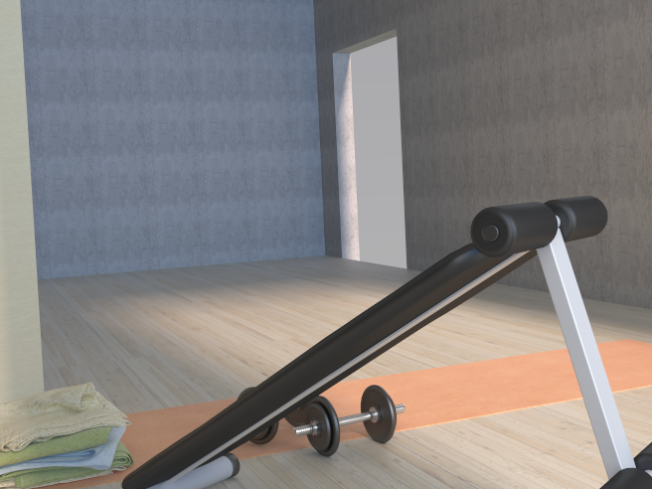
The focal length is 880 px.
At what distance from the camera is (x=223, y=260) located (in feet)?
29.3

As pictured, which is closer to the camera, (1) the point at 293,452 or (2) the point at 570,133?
(1) the point at 293,452

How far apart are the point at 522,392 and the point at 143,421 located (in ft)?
4.40

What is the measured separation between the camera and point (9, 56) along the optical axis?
3158mm

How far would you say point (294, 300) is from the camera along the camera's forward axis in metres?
5.93

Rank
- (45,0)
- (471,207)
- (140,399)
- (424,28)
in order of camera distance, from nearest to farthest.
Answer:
(140,399)
(471,207)
(424,28)
(45,0)

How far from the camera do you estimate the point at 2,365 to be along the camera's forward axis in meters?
3.21

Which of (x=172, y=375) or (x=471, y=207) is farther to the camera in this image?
(x=471, y=207)

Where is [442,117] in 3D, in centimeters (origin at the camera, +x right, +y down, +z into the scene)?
(91, -99, 680)

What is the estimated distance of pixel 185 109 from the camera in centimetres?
869

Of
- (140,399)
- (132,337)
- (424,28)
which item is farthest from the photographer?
(424,28)

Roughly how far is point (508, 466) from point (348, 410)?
781 mm

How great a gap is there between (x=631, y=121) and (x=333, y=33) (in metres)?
4.41

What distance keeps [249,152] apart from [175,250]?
4.06ft

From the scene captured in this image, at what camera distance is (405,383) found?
11.2 feet

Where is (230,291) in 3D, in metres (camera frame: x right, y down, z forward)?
(-0.71, 0.35, 6.60)

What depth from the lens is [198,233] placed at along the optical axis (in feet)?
28.9

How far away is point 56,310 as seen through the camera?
606 centimetres

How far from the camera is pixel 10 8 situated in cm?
315

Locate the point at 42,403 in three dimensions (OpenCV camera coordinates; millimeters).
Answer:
(-825, 461, 2630)

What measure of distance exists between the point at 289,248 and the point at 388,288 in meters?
2.99

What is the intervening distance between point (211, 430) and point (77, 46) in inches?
279
